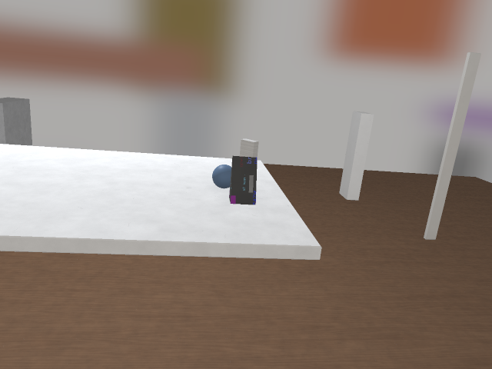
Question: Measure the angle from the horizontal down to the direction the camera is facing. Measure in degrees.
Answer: Roughly 16°.

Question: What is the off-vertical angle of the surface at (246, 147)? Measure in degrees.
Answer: Roughly 0°.

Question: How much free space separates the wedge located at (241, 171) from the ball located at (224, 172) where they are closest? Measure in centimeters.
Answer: Roughly 5 cm.

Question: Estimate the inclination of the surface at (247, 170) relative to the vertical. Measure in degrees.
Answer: Roughly 24°.

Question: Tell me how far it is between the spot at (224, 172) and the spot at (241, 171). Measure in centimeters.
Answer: Roughly 8 cm.

